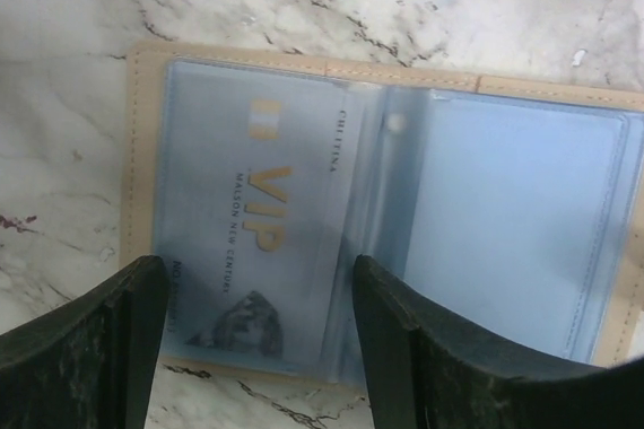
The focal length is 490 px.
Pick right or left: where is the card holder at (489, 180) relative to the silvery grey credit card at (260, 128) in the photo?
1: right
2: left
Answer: 1
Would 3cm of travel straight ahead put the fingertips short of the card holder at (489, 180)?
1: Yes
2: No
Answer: 2
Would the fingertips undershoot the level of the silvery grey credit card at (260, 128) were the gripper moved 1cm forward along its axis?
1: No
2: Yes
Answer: 2
